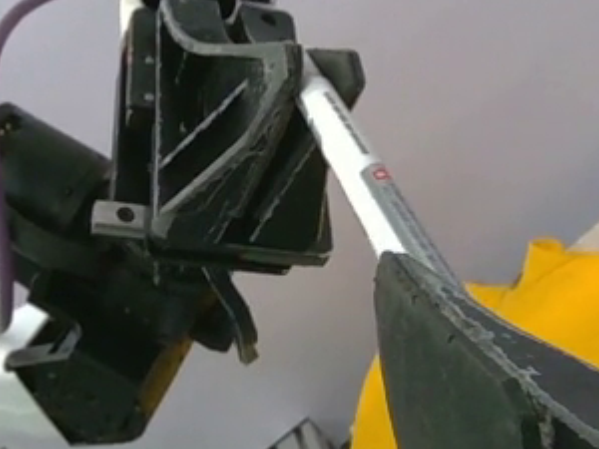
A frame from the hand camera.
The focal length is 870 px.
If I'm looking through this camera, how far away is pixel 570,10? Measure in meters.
The depth is 0.800 m.
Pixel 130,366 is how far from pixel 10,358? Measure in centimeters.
I get 6.7 cm.
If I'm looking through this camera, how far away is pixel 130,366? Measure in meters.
Close to 0.397 m.
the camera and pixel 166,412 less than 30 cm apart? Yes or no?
No
